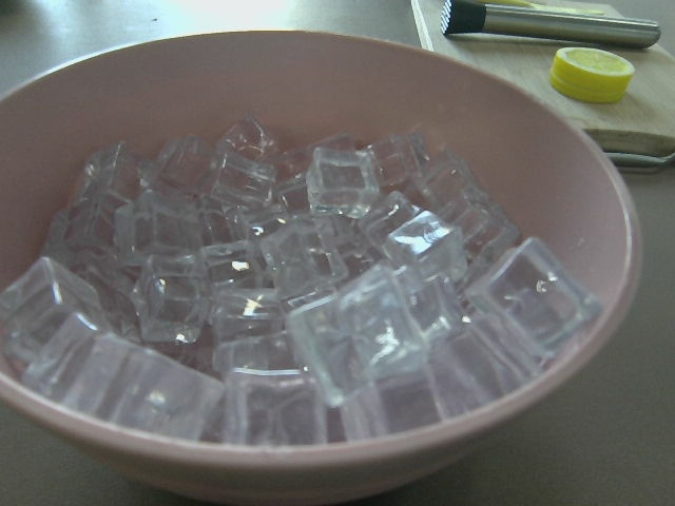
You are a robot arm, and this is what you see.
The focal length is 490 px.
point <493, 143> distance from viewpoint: 20.7 centimetres
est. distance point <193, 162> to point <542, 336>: 15.2 centimetres
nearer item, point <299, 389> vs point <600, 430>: point <299, 389>
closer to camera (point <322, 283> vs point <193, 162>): point <322, 283>
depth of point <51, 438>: 17.7 centimetres
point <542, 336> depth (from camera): 12.3 centimetres
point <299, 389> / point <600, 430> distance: 14.0 centimetres
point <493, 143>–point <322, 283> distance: 9.6 centimetres
